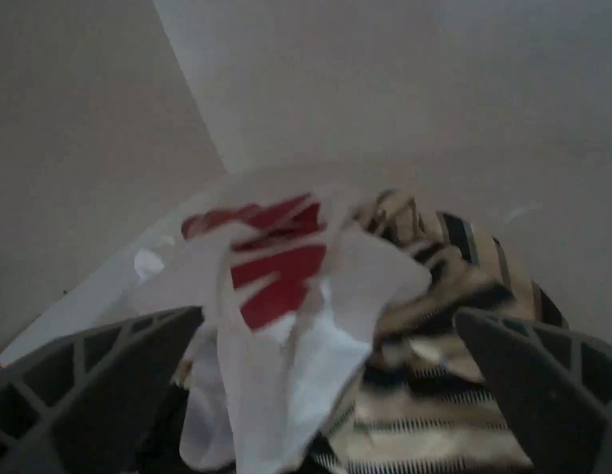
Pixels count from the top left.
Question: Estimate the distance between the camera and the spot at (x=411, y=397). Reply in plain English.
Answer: That's 7.1 in.

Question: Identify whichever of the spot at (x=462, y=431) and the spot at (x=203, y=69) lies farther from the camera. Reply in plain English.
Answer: The spot at (x=203, y=69) is deeper.

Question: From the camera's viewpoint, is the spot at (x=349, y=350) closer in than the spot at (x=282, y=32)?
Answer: yes

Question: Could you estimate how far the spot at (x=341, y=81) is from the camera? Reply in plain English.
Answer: It's about 22.3 in away.

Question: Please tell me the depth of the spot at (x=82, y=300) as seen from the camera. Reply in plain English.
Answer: About 21.3 in from the camera.

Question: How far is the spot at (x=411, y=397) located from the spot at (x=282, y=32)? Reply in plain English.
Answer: 21.8 in or so.

